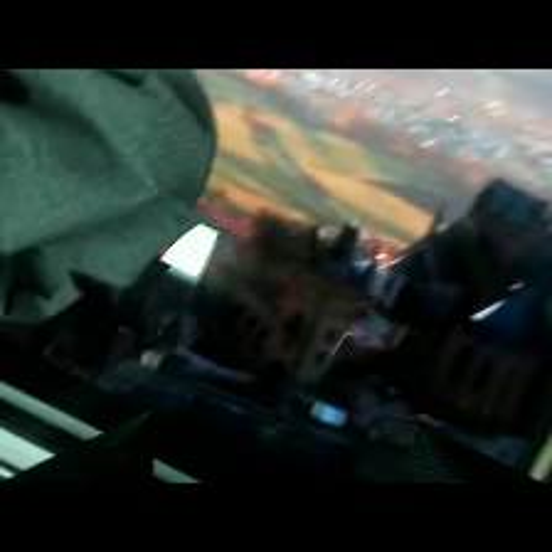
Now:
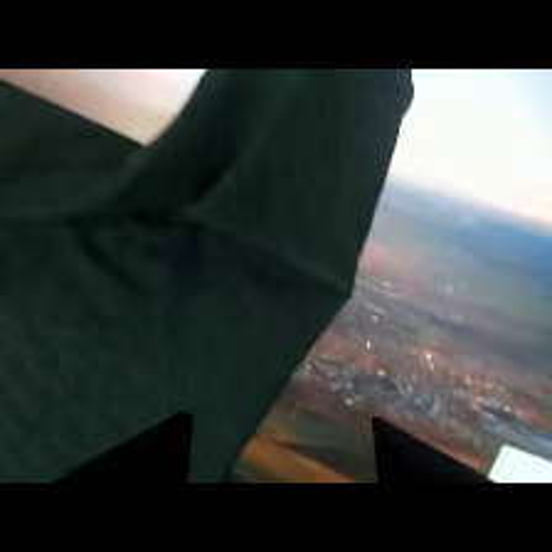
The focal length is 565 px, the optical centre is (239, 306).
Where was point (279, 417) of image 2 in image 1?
[360, 158]
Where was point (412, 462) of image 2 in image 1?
on the gripper
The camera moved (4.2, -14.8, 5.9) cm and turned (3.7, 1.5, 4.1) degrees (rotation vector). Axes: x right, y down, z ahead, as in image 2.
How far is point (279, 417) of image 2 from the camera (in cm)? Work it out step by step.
Match in image 1: (360, 158)
Lens distortion: small
Without the rotation = (360, 158) rotated by (-3.7, -1.5, -4.1) degrees = (334, 189)
Disparity in y = 189 - 417 = -228 px
Pixels from centre = 189 - 306 = -117 px
Depth = (focal length * move down - pixels from centre * move ahead) / disparity = (565 * (-14.8) - (-117) * 5.9) / (-228) = (-8362 - (-690.3)) / (-228) = -7671.7 / (-228) = 33.6 cm
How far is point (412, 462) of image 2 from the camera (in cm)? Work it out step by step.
Match in image 1: it moves with the camera, so can't triangulate
Depth ≈ 12.6 cm
